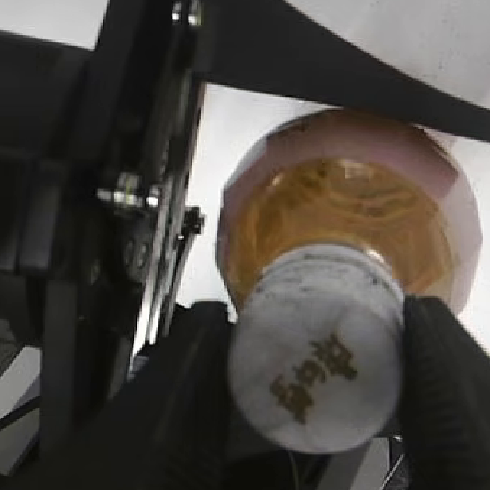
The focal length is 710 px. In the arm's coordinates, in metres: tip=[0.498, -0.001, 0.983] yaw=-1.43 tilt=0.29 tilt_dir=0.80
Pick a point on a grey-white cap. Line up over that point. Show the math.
Grey-white cap: at (314, 350)
Spot straight below the gripper: (319, 355)
Gap right in the picture ~ 0.001 m
Gap up in the picture ~ 0.005 m
Picture right, in the arm's axes = (cos(yaw), sin(yaw)) = (cos(-1.43), sin(-1.43)) = (0.140, -0.990)
Picture up, in the arm's axes = (-sin(yaw), cos(yaw)) = (0.990, 0.140)
Move = gap right * picture right + gap up * picture up = 0.001 * (0.140, -0.990) + 0.005 * (0.990, 0.140) = (0.005, 0.000) m
Goal = tip + move = (0.498, -0.001) + (0.005, 0.000) = (0.503, -0.001) m
Distance to move = sqrt(0.005**2 + 0.000**2) = 0.005 m
Lined up already (within 0.02 m)? 0.005 < 0.02, so yes
